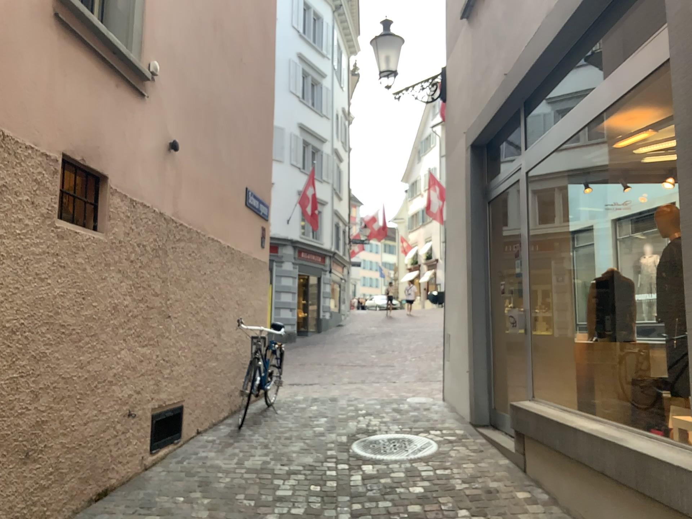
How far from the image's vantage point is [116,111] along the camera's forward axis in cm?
376

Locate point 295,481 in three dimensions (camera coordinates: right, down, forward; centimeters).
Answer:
(-30, 147, 390)

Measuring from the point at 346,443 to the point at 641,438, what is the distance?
8.51ft

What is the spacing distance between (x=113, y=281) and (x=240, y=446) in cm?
182

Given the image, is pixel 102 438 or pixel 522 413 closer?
pixel 102 438

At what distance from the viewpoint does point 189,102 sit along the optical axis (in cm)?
492

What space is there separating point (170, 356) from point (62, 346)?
145 centimetres

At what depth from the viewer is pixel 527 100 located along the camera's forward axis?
430cm

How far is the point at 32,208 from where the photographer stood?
2.90 metres

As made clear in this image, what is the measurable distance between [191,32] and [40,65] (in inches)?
84.1

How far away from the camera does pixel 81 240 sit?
3328 mm

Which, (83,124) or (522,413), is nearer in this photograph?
(83,124)

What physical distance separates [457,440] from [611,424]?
1957 millimetres

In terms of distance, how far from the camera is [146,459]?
13.5 feet

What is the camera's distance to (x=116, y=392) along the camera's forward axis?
373 cm

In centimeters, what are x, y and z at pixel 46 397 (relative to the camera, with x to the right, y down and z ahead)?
(-152, 71, 302)

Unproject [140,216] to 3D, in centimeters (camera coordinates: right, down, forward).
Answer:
(-140, -30, 409)

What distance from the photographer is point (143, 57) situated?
4164mm

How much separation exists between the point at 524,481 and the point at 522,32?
3094mm

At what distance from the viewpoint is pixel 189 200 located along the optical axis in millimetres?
4961
